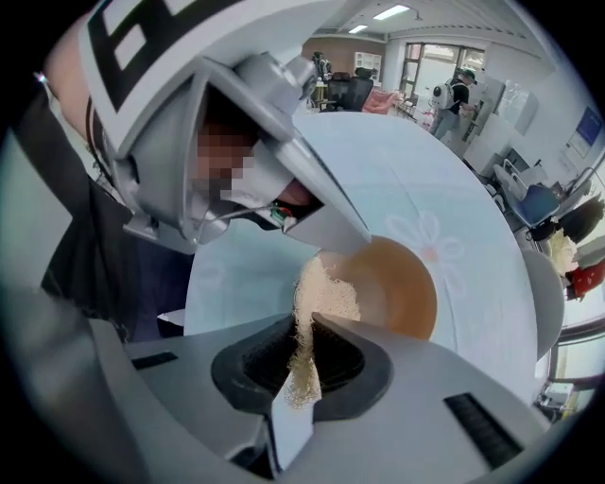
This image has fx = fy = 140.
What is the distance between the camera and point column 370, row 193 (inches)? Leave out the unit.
8.7
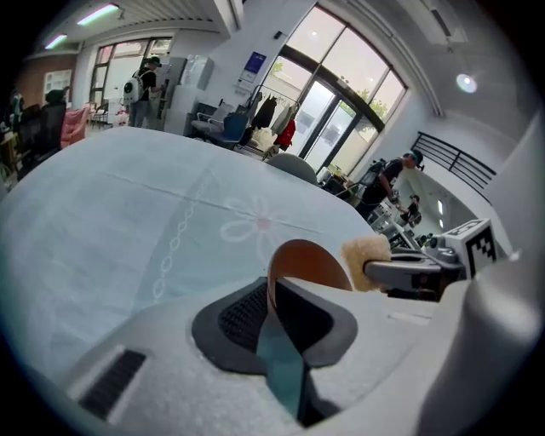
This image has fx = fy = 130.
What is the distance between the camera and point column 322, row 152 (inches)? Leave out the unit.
128.3
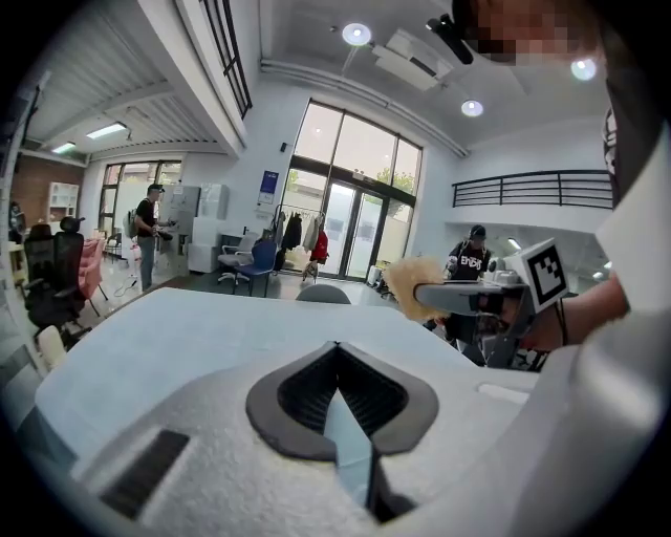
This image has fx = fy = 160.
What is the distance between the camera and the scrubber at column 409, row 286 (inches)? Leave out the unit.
7.8
